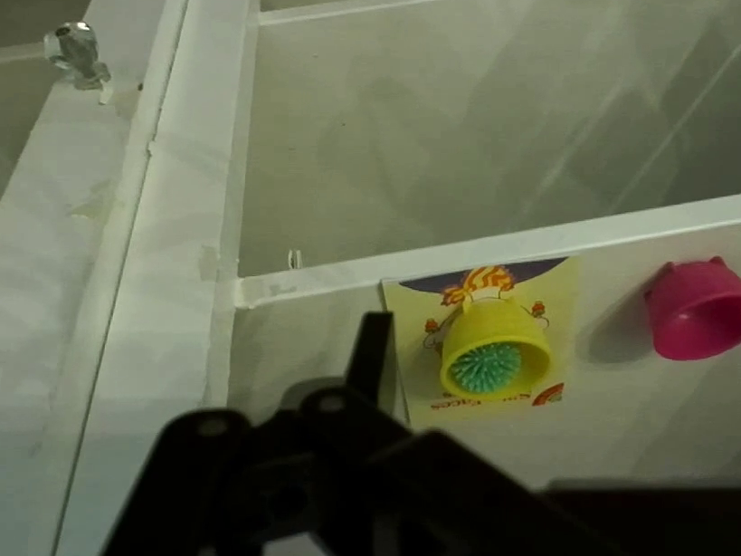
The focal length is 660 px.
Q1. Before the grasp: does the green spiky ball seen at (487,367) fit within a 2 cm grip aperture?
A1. no

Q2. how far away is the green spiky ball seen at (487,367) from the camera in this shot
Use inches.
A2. Maybe 13.4 in.

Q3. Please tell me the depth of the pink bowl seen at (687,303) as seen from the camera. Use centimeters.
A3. About 33.4 cm.

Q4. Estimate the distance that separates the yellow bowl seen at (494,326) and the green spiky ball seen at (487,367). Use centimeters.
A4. That's roughly 2.5 cm.

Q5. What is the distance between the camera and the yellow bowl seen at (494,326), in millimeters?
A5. That's 329 mm.

